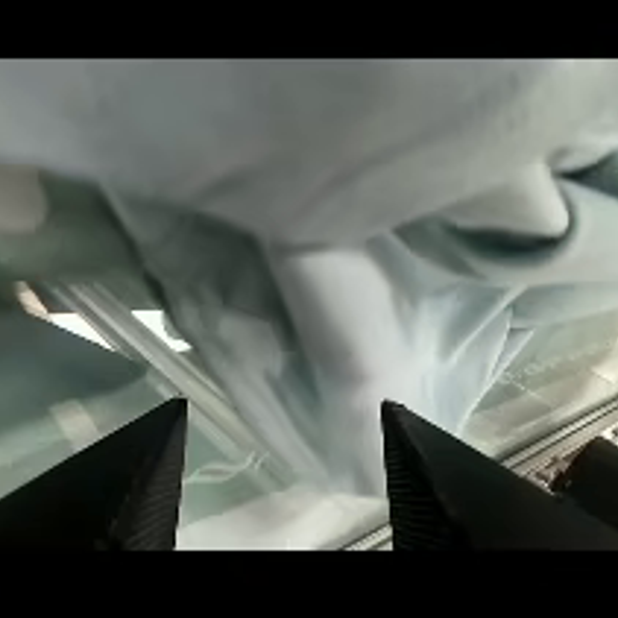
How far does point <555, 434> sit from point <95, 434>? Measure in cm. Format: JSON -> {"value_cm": 41.9}
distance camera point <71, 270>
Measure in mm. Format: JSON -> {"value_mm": 145}
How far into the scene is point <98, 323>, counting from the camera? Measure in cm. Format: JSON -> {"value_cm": 15.7}
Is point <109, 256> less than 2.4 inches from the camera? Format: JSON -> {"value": false}
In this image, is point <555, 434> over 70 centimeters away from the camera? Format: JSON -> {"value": false}
